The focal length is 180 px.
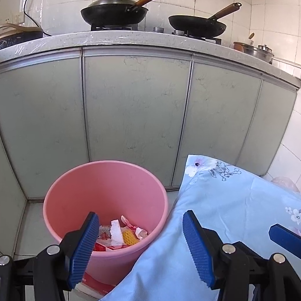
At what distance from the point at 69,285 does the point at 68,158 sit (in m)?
0.728

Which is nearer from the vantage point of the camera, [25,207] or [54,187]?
[54,187]

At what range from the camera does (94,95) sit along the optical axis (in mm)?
605

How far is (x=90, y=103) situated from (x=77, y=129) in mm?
115

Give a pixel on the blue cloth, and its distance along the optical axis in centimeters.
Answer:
(216, 220), 28.8 centimeters

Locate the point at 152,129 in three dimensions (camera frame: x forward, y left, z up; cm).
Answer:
(74.0, -1.0, 8.7)

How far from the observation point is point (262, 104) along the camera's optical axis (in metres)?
0.796

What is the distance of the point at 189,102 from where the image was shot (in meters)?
0.710

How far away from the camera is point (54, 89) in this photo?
54.9cm

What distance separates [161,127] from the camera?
0.744 metres

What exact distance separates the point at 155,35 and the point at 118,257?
2.063ft

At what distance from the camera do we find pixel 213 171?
389mm

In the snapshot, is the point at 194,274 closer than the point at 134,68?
Yes

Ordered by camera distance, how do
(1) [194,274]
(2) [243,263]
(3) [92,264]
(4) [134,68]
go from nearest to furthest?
1. (2) [243,263]
2. (1) [194,274]
3. (3) [92,264]
4. (4) [134,68]

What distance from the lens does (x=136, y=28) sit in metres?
0.716

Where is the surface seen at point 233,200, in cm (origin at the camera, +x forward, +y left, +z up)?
(33.0, -17.1, -9.9)

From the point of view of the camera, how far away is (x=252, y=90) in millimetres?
738

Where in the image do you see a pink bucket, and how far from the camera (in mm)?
(105,187), 405 mm

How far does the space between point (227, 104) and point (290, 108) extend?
0.545 meters
